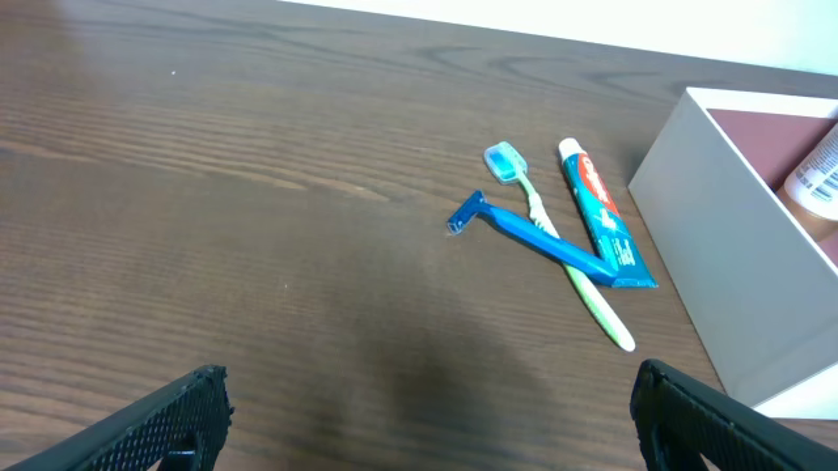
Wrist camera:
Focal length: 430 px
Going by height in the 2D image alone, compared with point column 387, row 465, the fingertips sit higher.
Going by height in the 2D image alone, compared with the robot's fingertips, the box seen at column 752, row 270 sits higher.
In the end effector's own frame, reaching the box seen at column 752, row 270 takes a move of 0.173 m right, 0.041 m down and 0.120 m forward.
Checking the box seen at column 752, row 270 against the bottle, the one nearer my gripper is the box.
